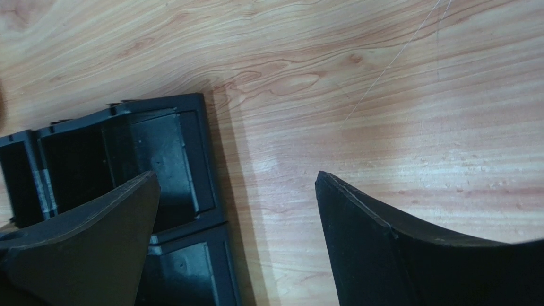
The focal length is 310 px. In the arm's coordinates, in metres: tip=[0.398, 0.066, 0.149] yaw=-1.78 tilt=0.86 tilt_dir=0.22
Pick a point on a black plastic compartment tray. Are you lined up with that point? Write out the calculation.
Black plastic compartment tray: pixel (68, 161)
Where the gripper would land, going straight down: (304, 144)
Offset right in the image ≈ -0.242 m
Offset up in the image ≈ -0.024 m
Image right, in the arm's axes = (cos(yaw), sin(yaw)) = (cos(-1.78), sin(-1.78)) = (-0.208, -0.978)
Image up, in the arm's axes = (-sin(yaw), cos(yaw)) = (0.978, -0.208)
Move = offset right · image right + offset up · image up = -0.242 · (-0.208, -0.978) + (-0.024) · (0.978, -0.208) = (0.027, 0.242) m
New position = tip + move = (0.398, 0.066) + (0.027, 0.242) = (0.425, 0.308) m
Distance to move = √(0.027² + 0.242²) = 0.244 m
Lined up (within 0.02 m)? 0.244 ≥ 0.02, so no
